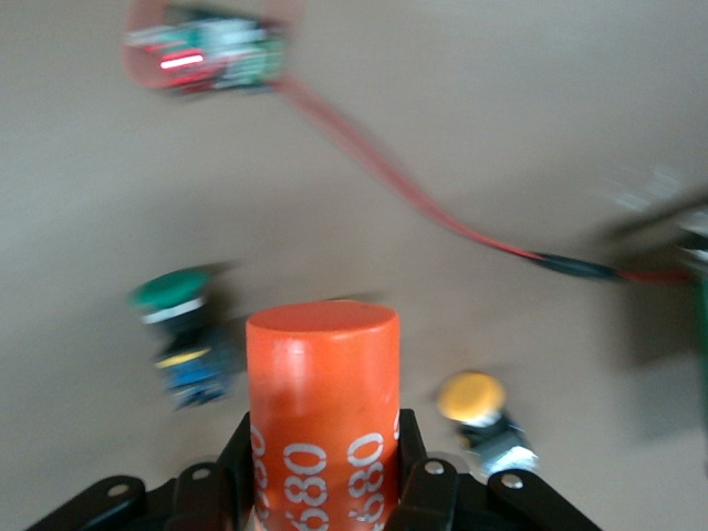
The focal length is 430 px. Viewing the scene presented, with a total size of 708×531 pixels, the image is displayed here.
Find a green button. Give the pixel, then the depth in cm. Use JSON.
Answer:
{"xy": [175, 332], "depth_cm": 25.1}

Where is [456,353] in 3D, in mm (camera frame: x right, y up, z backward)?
(68, -57, -295)

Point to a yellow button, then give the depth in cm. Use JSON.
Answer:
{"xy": [472, 401], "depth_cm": 28.0}

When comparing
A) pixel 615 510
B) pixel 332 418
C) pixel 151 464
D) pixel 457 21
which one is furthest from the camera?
pixel 615 510

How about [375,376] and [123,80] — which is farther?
[123,80]

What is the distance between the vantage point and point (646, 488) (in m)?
0.344

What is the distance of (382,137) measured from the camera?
0.804ft

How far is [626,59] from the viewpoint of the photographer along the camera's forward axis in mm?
238

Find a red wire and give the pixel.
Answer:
(385, 170)

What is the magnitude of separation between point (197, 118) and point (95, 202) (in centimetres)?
8.0

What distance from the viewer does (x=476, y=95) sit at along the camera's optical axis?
0.788ft

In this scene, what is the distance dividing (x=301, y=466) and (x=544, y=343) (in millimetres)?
232

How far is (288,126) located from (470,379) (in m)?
0.202

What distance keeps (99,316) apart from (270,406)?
0.211 meters

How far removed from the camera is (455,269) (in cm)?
27.4

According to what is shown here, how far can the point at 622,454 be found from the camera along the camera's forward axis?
1.087ft

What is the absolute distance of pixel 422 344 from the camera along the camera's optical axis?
0.292 meters

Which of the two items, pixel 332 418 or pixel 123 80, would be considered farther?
pixel 123 80

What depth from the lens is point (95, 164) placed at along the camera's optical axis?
242mm

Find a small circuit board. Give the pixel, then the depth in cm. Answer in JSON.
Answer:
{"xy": [209, 51], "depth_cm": 21.5}

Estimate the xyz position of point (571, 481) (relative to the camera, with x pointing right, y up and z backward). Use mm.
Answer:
(170, -168, -338)
